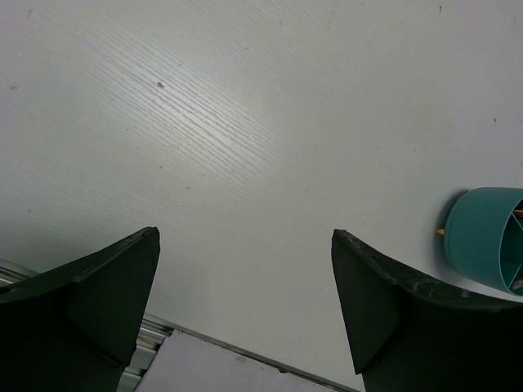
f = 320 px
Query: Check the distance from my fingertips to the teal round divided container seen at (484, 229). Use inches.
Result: 16.2 in
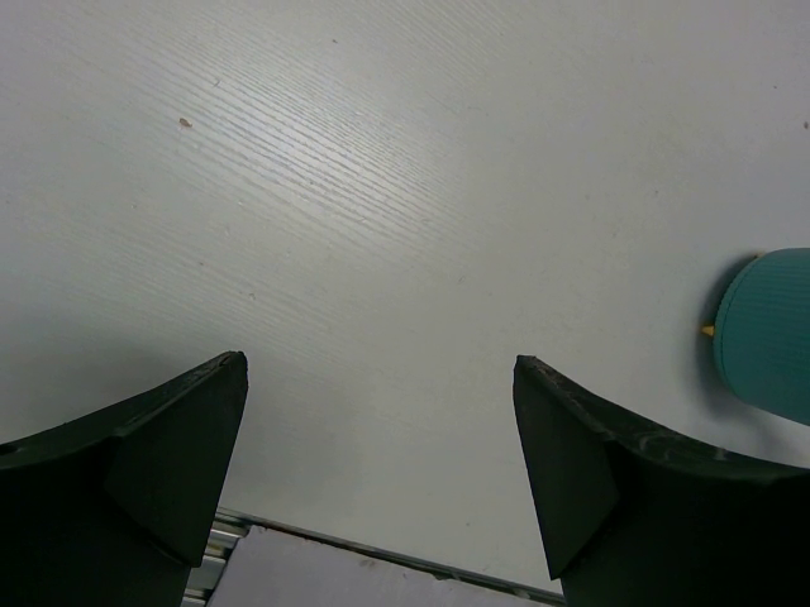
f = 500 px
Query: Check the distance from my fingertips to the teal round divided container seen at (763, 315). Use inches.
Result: 14.9 in
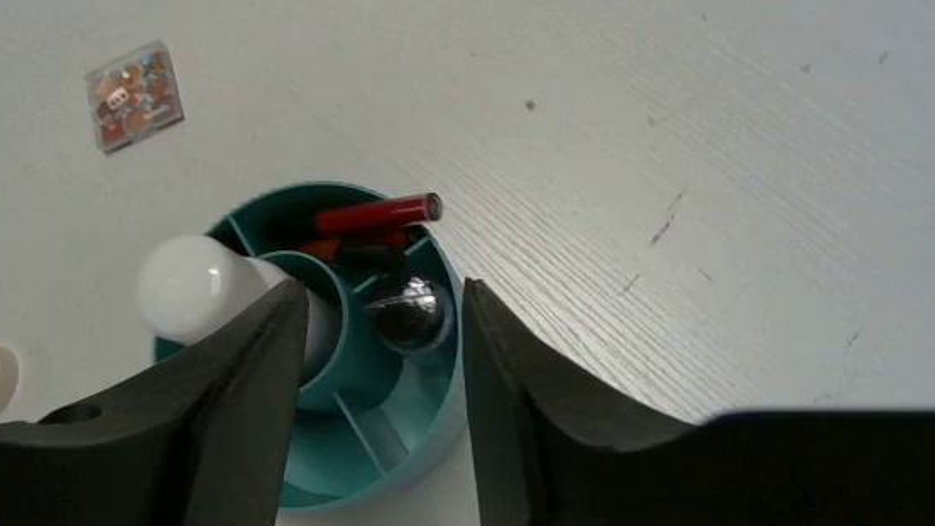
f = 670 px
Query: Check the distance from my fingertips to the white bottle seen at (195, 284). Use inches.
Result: 3.5 in
